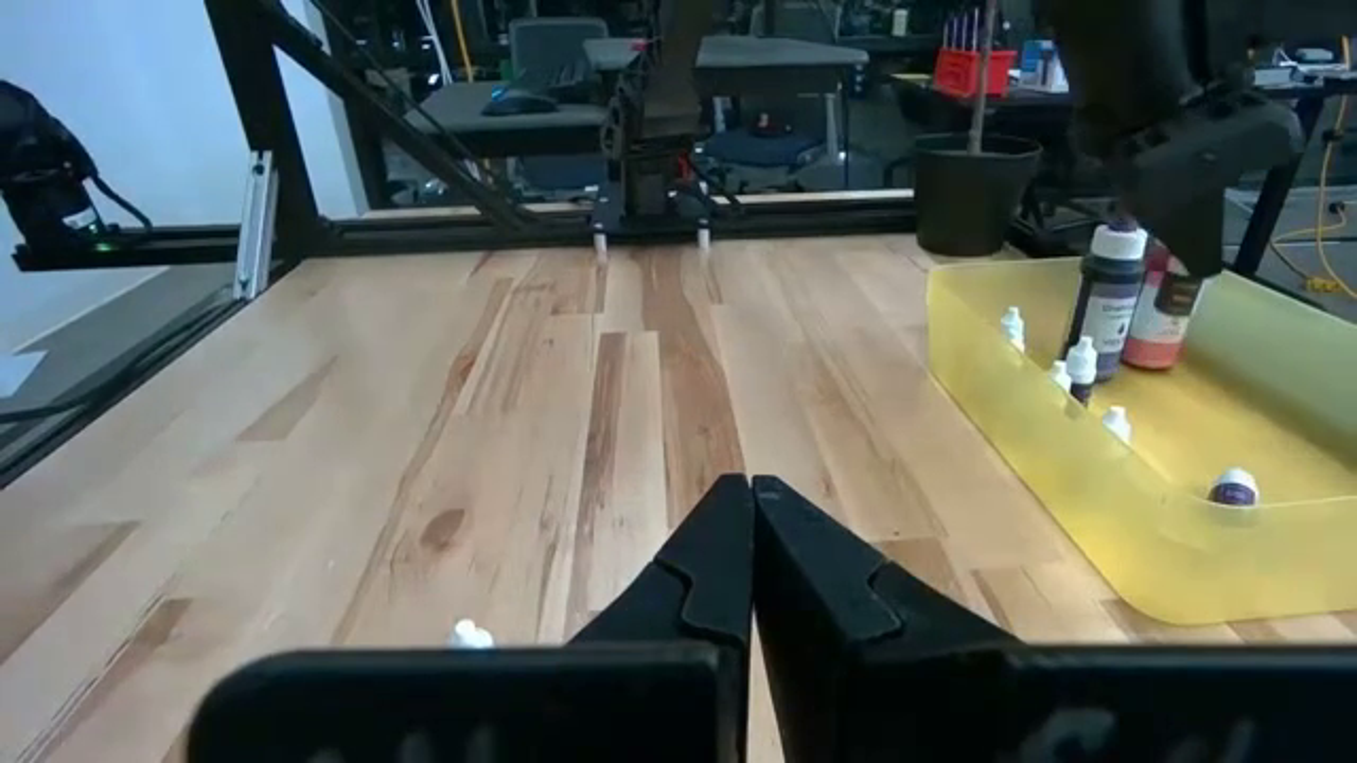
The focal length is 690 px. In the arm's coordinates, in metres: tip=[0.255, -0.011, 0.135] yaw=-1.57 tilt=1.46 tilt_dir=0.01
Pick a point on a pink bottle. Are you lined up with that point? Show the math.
Pink bottle: at (1171, 289)
Where the gripper would land if it went straight down: below the picture
Offset right in the picture ≈ 0.288 m
Offset up in the picture ≈ 0.319 m
Picture right, in the arm's axes = (cos(yaw), sin(yaw)) = (cos(-1.57), sin(-1.57)) = (0.001, -1.000)
Picture up, in the arm's axes = (-sin(yaw), cos(yaw)) = (1.000, 0.001)
Move = offset right · picture right + offset up · picture up = 0.288 · (0.001, -1.000) + 0.319 · (1.000, 0.001) = (0.319, -0.288) m
New position = tip + move = (0.255, -0.011) + (0.319, -0.288) = (0.574, -0.299) m
Length of the move = √(0.319² + (-0.288)²) = 0.430 m
Lined up (within 0.02 m)? 0.430 ≥ 0.02, so no
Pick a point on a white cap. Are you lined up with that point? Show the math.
White cap: at (1118, 244)
Where the gripper would land if it went straight down: below the picture
Offset right in the picture ≈ 0.248 m
Offset up in the picture ≈ 0.319 m
Picture right, in the arm's axes = (cos(yaw), sin(yaw)) = (cos(-1.57), sin(-1.57)) = (0.001, -1.000)
Picture up, in the arm's axes = (-sin(yaw), cos(yaw)) = (1.000, 0.001)
Move = offset right · picture right + offset up · picture up = 0.248 · (0.001, -1.000) + 0.319 · (1.000, 0.001) = (0.319, -0.248) m
New position = tip + move = (0.255, -0.011) + (0.319, -0.248) = (0.574, -0.259) m
Length of the move = √(0.319² + (-0.248)²) = 0.404 m
Lined up (within 0.02 m)? 0.404 ≥ 0.02, so no
